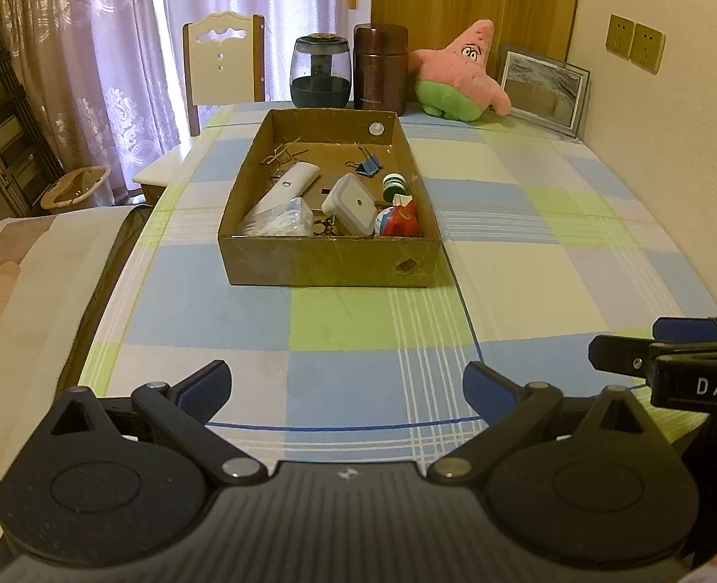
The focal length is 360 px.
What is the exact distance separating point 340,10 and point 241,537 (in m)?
1.699

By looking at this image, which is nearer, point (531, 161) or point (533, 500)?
point (533, 500)

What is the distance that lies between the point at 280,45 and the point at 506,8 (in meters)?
1.104

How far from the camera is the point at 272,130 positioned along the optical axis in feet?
1.803

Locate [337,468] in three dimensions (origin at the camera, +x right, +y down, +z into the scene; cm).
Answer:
(-0.4, 3.3, 6.2)

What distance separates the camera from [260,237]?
316 millimetres

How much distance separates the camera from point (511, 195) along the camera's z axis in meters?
0.501

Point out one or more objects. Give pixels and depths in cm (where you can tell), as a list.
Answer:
- shallow cardboard box (328,262): 33.9 cm
- clear plastic bag (280,221)
- red toy (399,218): 34.3 cm
- white remote (287,187): 43.9 cm
- white square case (350,204): 38.9 cm
- dark jar (319,71): 61.1 cm

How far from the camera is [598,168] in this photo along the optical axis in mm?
599

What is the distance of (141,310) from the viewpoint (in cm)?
33.1

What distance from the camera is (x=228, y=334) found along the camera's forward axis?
321 mm

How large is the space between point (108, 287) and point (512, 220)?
2.960 feet

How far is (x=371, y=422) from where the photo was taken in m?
0.274

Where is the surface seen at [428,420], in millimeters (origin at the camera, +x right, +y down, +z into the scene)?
(57, 105, 277)

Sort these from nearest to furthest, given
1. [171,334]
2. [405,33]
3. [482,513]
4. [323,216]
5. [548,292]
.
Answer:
[482,513]
[171,334]
[548,292]
[323,216]
[405,33]

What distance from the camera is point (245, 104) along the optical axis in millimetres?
714

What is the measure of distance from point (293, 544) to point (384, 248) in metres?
0.298

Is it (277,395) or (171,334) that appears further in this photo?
(171,334)
